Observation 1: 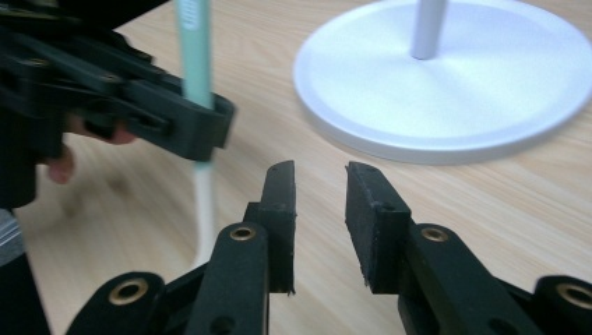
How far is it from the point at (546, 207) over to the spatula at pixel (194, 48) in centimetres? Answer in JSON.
{"answer_cm": 18.4}
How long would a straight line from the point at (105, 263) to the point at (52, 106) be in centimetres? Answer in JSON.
{"answer_cm": 10.9}
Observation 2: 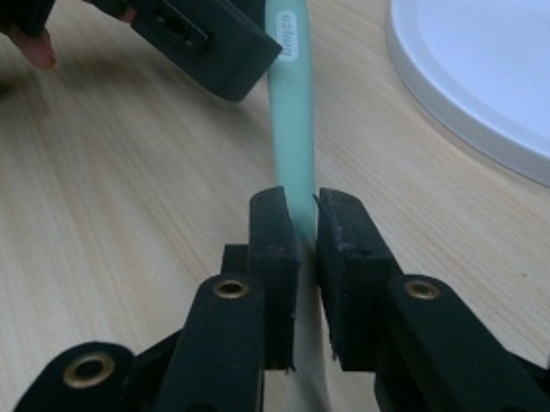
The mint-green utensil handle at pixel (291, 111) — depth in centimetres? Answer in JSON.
{"answer_cm": 11.1}
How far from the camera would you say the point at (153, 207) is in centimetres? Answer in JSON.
{"answer_cm": 16.0}
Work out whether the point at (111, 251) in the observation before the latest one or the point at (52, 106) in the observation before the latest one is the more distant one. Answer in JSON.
{"answer": "point at (111, 251) in the observation before the latest one"}
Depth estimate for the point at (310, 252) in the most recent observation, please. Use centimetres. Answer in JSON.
{"answer_cm": 9.3}
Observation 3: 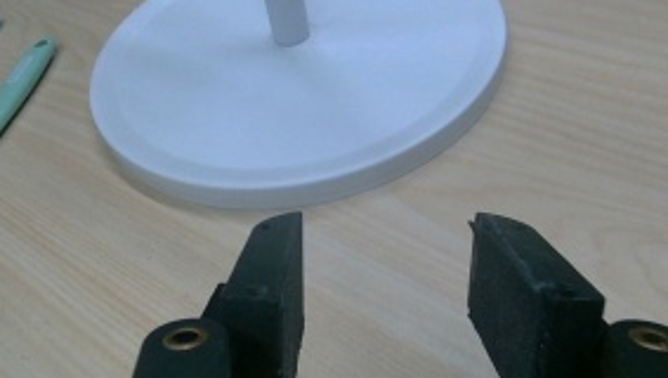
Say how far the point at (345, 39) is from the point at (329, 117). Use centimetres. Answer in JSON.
{"answer_cm": 5.6}
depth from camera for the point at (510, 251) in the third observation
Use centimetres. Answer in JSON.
{"answer_cm": 8.0}
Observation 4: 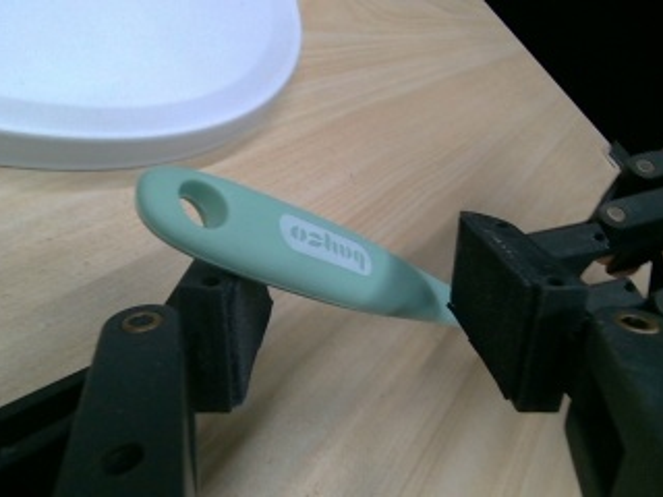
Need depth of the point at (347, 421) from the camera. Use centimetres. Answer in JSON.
{"answer_cm": 12.6}
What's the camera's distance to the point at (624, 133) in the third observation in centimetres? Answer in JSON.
{"answer_cm": 20.6}
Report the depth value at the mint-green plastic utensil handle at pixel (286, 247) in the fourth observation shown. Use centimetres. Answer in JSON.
{"answer_cm": 8.3}
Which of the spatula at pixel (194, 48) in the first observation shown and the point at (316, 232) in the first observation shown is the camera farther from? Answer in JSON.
{"answer": "point at (316, 232) in the first observation shown"}
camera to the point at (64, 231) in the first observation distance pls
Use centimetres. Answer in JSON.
{"answer_cm": 20.5}
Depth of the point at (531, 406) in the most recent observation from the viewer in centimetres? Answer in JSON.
{"answer_cm": 8.3}
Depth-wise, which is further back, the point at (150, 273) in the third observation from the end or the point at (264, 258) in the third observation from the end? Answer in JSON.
{"answer": "point at (150, 273) in the third observation from the end"}
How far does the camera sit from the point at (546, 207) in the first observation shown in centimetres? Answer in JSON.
{"answer_cm": 15.3}
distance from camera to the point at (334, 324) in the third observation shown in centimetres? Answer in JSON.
{"answer_cm": 16.9}
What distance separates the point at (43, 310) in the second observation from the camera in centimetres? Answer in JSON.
{"answer_cm": 13.9}
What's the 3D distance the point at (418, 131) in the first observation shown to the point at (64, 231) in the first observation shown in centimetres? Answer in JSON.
{"answer_cm": 24.3}
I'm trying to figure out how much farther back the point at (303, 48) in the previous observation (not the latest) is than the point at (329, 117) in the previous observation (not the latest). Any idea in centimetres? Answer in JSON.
{"answer_cm": 3.5}
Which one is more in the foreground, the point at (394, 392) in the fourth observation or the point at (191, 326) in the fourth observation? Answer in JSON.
{"answer": "point at (191, 326) in the fourth observation"}
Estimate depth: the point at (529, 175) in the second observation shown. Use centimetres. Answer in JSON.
{"answer_cm": 16.0}
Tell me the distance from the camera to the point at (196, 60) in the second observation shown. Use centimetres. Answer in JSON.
{"answer_cm": 12.5}
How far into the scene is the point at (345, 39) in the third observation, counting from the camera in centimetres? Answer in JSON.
{"answer_cm": 25.7}
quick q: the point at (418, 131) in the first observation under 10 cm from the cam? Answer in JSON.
{"answer": false}
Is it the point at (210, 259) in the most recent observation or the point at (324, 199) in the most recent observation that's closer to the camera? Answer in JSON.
{"answer": "point at (210, 259) in the most recent observation"}
